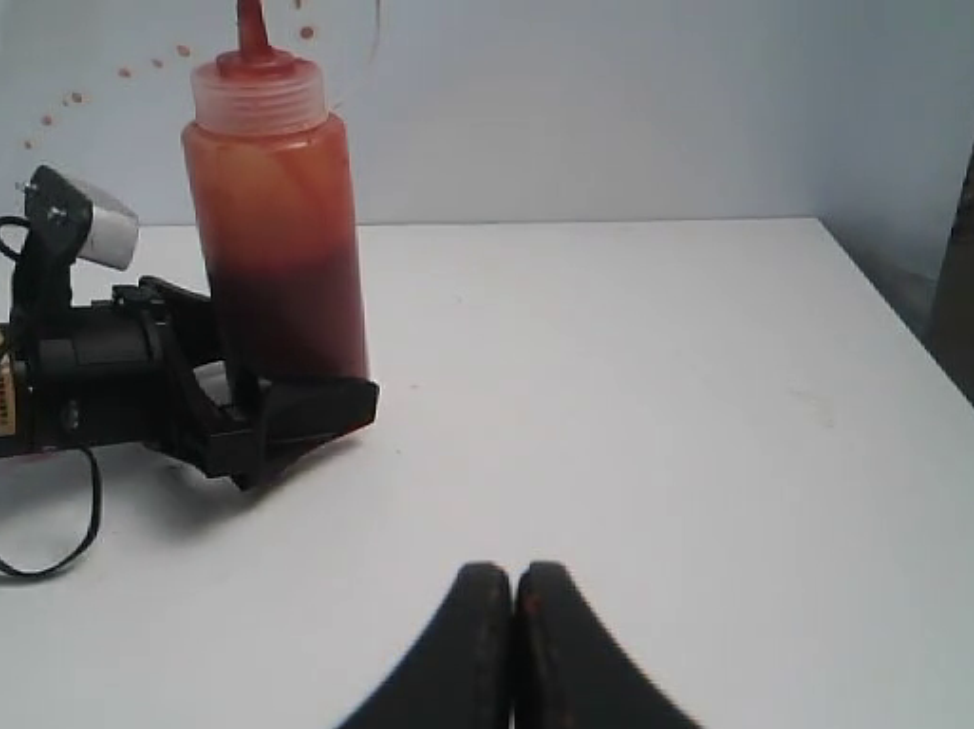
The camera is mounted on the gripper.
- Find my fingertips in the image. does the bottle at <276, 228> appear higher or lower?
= higher
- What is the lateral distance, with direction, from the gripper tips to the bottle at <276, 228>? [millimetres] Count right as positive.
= -99
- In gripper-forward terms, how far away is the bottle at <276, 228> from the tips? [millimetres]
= 332
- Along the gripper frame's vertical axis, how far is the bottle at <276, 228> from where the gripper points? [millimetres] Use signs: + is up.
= +5
